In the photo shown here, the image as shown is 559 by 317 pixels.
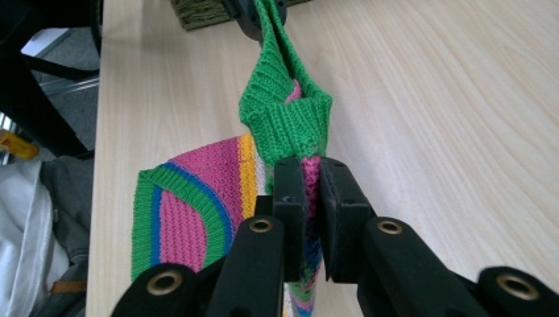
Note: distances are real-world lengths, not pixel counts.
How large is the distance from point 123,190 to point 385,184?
22.9cm

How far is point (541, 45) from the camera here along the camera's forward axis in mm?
277

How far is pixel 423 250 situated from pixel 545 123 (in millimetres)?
268

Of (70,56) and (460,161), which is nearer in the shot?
(460,161)

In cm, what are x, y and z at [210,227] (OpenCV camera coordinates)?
(-5.4, 5.4, 22.8)

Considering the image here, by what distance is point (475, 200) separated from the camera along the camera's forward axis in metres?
0.22

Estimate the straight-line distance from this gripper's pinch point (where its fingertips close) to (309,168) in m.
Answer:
0.006

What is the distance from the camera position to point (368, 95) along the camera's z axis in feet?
0.90

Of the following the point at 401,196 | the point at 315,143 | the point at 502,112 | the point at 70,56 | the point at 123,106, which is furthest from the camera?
the point at 70,56

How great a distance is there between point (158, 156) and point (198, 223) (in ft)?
0.27

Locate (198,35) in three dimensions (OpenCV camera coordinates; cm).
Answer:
(-9.6, -14.9, 34.2)

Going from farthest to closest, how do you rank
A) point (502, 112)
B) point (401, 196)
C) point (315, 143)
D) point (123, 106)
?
point (123, 106) → point (502, 112) → point (401, 196) → point (315, 143)

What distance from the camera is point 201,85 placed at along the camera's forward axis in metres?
0.30

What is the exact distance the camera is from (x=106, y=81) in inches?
12.78

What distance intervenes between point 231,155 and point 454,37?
258mm

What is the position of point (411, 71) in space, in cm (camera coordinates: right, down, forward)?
(13.2, -8.6, 28.1)

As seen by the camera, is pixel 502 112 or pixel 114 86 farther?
pixel 114 86

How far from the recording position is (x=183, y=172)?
0.25 metres

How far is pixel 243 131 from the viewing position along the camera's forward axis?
0.27 metres

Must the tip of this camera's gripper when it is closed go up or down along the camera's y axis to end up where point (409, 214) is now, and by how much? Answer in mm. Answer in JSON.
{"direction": "down", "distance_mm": 34}

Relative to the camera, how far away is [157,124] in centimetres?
28.8

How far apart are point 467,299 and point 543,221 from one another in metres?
0.23

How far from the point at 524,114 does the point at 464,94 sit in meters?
0.05

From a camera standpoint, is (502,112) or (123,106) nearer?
(502,112)

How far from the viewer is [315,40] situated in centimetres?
31.6

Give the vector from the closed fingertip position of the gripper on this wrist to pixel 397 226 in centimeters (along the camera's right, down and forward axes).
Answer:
(2.0, 0.8, -4.2)

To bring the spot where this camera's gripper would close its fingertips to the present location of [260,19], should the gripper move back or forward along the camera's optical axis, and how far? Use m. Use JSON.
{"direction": "forward", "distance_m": 0.047}
